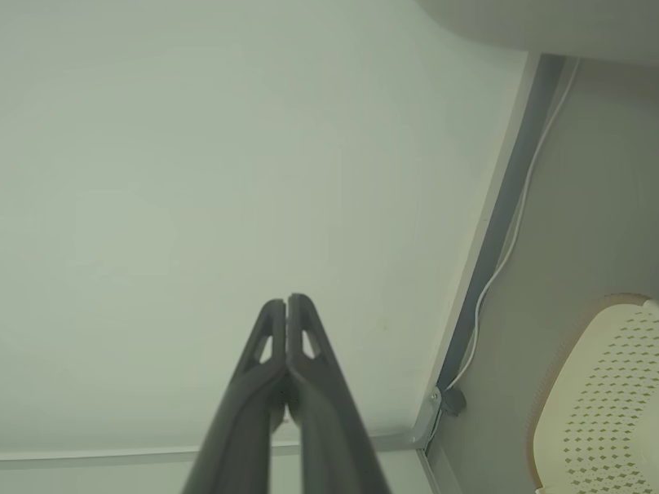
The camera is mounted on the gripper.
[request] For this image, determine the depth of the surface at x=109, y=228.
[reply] About 67.4 centimetres from the camera.
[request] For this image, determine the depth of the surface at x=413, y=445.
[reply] About 106.9 centimetres from the camera.
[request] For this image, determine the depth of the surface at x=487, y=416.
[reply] About 88.5 centimetres from the camera.
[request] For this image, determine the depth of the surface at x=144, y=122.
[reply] About 61.8 centimetres from the camera.
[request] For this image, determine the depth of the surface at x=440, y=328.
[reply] About 93.1 centimetres from the camera.
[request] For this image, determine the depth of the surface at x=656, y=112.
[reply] About 55.1 centimetres from the camera.
